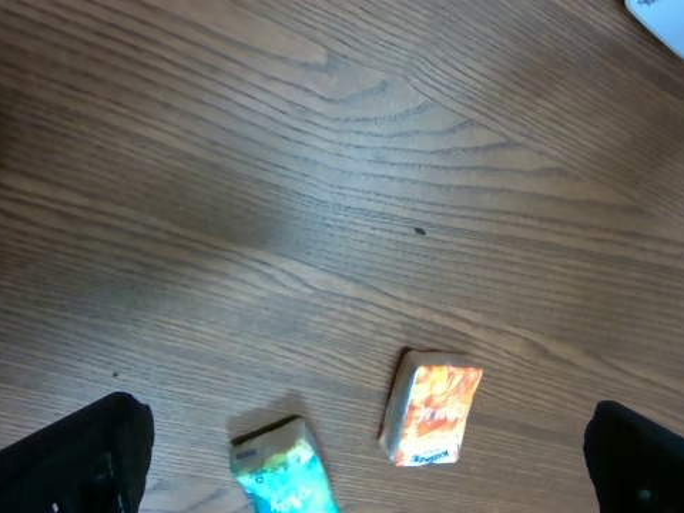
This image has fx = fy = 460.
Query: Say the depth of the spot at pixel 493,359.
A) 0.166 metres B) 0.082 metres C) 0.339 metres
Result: C)
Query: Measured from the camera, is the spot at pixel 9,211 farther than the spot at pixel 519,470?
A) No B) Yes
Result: A)
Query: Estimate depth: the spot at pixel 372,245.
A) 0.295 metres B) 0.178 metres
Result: A)
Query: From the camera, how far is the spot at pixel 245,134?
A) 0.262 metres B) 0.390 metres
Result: A)
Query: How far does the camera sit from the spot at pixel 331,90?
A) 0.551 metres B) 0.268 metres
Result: B)
